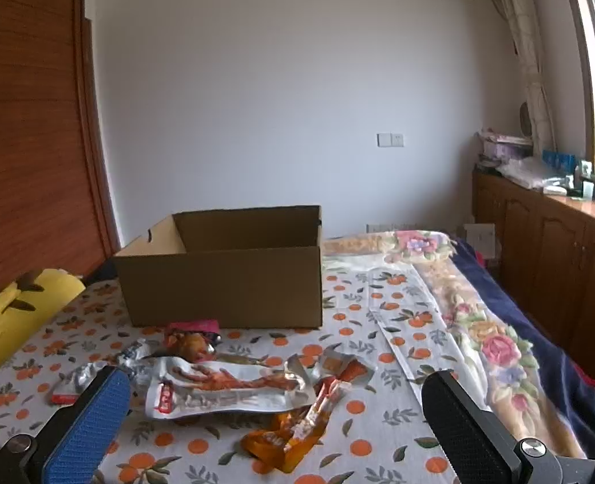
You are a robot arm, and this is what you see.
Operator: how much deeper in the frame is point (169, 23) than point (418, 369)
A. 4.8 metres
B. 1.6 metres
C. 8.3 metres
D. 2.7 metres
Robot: B
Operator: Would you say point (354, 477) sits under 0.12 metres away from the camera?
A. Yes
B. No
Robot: B
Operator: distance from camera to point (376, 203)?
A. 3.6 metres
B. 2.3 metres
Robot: B
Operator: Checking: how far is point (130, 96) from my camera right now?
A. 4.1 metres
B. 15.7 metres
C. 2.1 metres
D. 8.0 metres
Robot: C
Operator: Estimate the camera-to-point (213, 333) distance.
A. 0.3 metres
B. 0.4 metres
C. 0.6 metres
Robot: B
